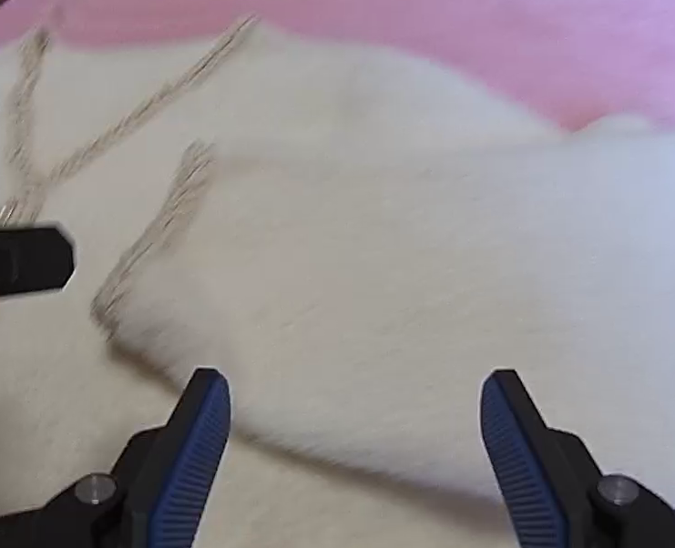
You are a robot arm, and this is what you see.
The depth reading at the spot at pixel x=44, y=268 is 123 millimeters.
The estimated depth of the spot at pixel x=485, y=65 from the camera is 350 millimeters.
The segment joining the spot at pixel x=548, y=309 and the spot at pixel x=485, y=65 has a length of 211 millimeters.
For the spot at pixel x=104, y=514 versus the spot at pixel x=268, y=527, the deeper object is the spot at pixel x=268, y=527.
